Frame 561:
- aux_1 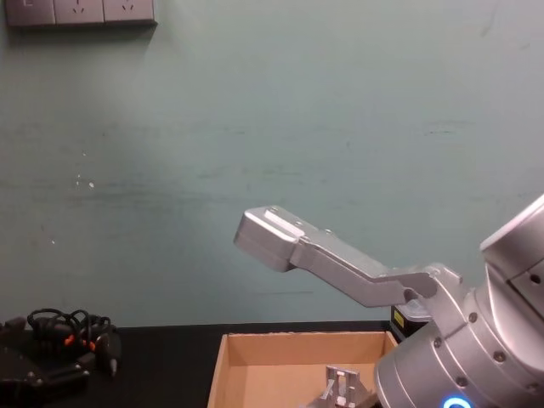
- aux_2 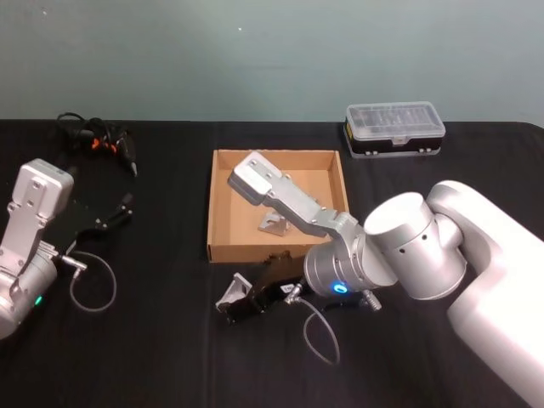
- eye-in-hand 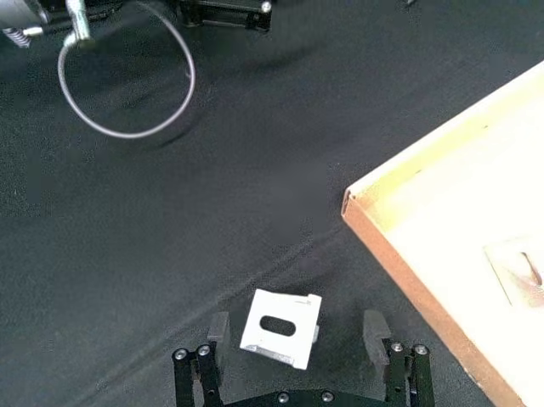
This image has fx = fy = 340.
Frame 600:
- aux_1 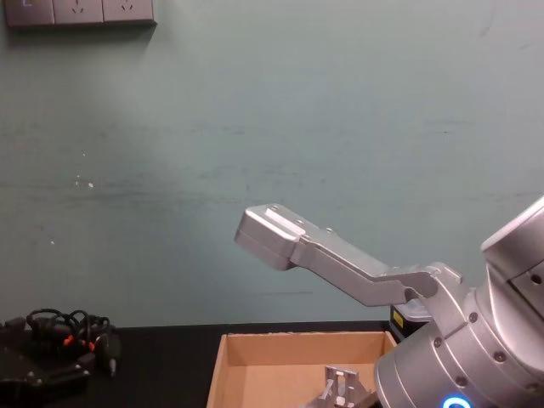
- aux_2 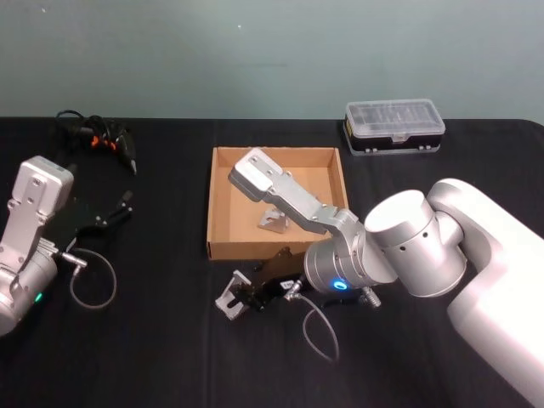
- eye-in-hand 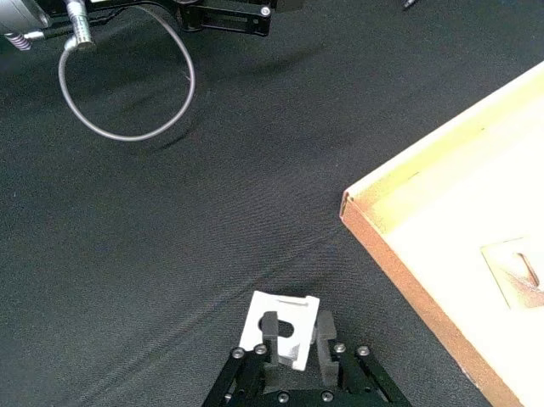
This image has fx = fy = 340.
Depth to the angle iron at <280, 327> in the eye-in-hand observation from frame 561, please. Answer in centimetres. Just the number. 20.3
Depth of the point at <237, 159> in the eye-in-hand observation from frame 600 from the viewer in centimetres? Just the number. 25.5
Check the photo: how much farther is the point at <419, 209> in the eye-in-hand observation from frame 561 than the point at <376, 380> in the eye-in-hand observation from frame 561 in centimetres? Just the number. 3.8
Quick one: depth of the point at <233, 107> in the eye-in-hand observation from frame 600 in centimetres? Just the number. 27.6
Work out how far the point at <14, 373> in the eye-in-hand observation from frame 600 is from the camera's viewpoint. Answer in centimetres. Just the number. 20.4
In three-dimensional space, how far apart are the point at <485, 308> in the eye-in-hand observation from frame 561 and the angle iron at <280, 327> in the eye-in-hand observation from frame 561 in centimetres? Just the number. 12.3
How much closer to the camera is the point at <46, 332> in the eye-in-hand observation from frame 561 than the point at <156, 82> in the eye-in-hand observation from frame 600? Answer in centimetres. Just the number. 8.2
